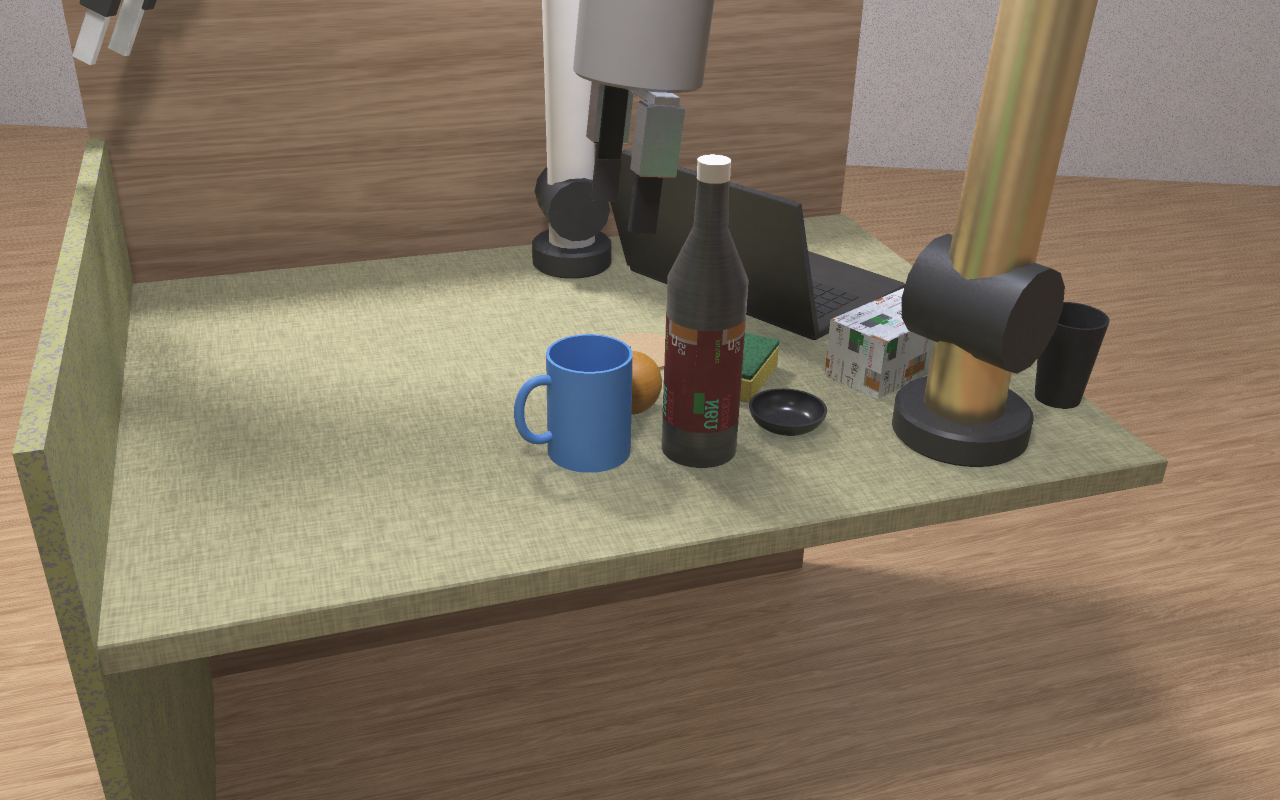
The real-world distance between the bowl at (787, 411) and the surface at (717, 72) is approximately 0.6 meters.
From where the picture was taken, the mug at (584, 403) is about 1.1 meters away.
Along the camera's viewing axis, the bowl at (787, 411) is 1.3 meters out.
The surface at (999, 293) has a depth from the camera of 1.1 meters.
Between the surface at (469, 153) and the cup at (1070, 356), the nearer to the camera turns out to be the cup at (1070, 356).
